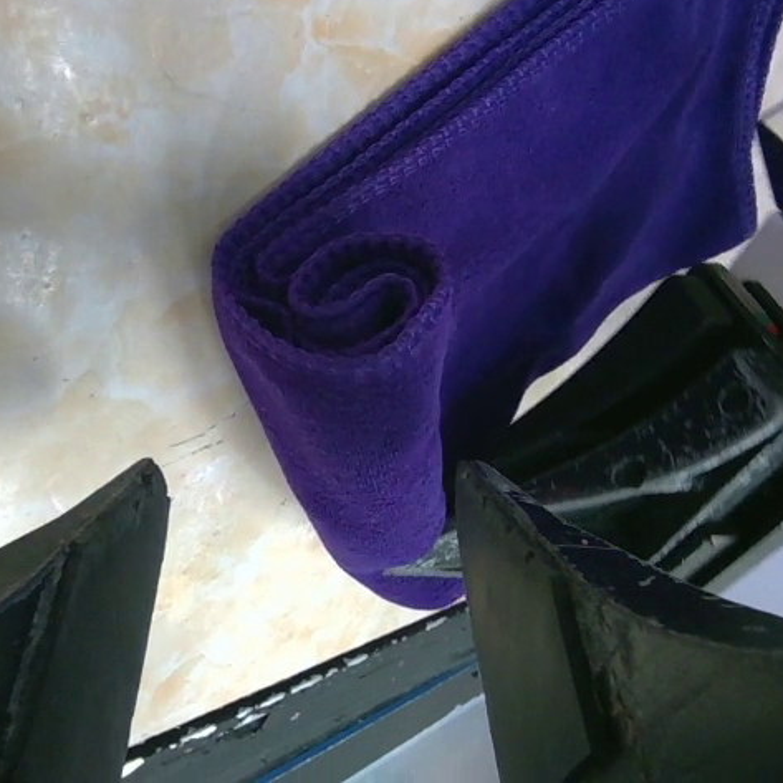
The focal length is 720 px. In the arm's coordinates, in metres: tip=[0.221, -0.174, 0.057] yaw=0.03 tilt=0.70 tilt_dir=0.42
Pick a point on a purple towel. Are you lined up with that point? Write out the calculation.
Purple towel: at (533, 182)
Spot straight below the gripper: (190, 372)
Offset right in the image: about 0.110 m
Offset up in the image: about 0.029 m
Image right, in the arm's axes = (cos(yaw), sin(yaw)) = (cos(0.03), sin(0.03)) = (1.000, 0.030)
Image up, in the arm's axes = (-sin(yaw), cos(yaw)) = (-0.030, 1.000)
Move = offset right * image right + offset up * image up = 0.110 * (1.000, 0.030) + 0.029 * (-0.030, 1.000) = (0.109, 0.032) m
Goal = tip + move = (0.221, -0.174) + (0.109, 0.032) = (0.330, -0.142) m
Length of the move = sqrt(0.109^2 + 0.032^2) = 0.114 m
Lined up (within 0.02 m)? 0.114 >= 0.02, so no
